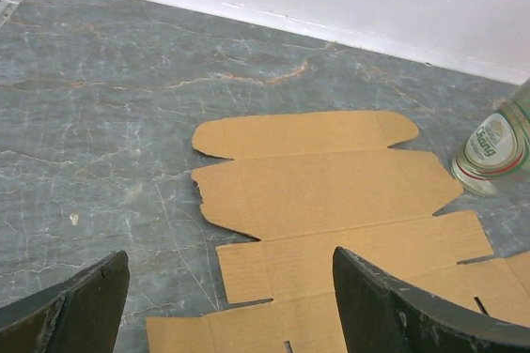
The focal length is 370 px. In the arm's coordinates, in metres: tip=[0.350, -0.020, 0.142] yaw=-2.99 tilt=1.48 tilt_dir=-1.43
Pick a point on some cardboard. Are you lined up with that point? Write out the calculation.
Cardboard: at (314, 183)
Spot straight below the gripper: (201, 345)
Gap right in the image ≈ 0.099 m
Gap up in the image ≈ 0.153 m
Image right, in the arm's axes = (cos(yaw), sin(yaw)) = (cos(-2.99), sin(-2.99)) = (-0.989, -0.151)
Image up, in the arm's axes = (-sin(yaw), cos(yaw)) = (0.151, -0.989)
Move = gap right · image right + gap up · image up = 0.099 · (-0.989, -0.151) + 0.153 · (0.151, -0.989) = (-0.075, -0.166) m
Target = tip + move = (0.350, -0.020) + (-0.075, -0.166) = (0.275, -0.186) m
Distance to move = √((-0.075)² + (-0.166)²) = 0.182 m
Lined up (within 0.02 m)? 0.182 ≥ 0.02, so no
